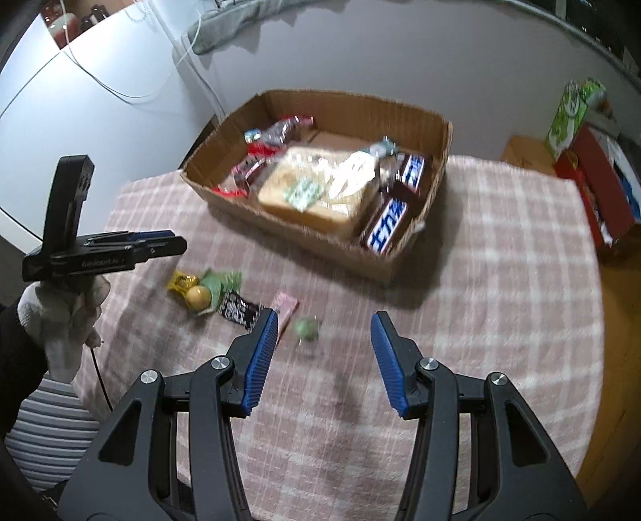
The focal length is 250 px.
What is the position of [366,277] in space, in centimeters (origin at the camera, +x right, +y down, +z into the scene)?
(3.7, 1.9, 20.0)

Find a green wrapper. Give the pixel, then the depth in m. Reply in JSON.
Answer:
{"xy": [222, 283], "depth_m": 0.235}

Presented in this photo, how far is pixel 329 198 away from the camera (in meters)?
0.202

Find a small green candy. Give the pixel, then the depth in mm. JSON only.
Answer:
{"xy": [307, 328], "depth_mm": 201}

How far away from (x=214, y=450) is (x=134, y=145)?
2.146ft

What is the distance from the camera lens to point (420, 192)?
0.635ft

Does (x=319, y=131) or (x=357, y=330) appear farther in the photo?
(x=319, y=131)

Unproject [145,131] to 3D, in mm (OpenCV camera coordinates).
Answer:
(-445, -308, 449)

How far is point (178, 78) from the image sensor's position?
19.30 inches

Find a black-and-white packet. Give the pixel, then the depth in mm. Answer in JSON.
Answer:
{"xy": [240, 310], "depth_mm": 212}

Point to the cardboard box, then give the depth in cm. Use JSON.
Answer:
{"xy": [400, 112], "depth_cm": 21.7}

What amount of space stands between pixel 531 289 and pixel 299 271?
221mm

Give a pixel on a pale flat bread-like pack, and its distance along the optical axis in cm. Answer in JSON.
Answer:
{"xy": [316, 192], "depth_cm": 20.9}

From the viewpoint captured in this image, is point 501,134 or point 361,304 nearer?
point 361,304

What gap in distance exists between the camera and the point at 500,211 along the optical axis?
200 millimetres

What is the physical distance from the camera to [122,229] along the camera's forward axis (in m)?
0.336

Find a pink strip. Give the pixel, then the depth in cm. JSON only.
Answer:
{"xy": [285, 308], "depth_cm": 20.9}

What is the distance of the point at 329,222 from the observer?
0.197 m

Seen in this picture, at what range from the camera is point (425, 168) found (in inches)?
8.13

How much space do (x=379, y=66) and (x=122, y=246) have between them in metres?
0.644

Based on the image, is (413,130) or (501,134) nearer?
(413,130)

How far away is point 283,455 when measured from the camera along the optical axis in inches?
6.02

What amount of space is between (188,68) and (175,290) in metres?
0.689
